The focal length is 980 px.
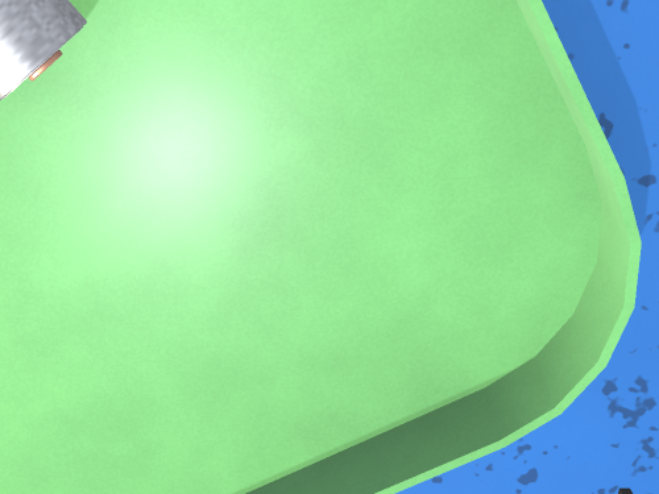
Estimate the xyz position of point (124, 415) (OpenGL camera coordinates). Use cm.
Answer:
(-5.5, -4.5, -25.9)

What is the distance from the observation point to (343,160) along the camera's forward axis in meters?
0.230

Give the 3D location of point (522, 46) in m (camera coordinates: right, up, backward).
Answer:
(0.042, 0.044, -0.220)

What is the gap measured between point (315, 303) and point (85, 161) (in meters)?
0.067

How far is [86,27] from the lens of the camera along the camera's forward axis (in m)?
0.217

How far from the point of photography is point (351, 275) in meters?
0.242

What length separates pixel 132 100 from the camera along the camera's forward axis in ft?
0.734

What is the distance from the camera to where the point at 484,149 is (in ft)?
0.752

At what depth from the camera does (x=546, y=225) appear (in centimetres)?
23.7

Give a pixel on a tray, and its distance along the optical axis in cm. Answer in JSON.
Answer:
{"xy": [143, 252], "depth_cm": 23.9}

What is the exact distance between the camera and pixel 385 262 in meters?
0.241

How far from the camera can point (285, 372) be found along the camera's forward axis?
253mm
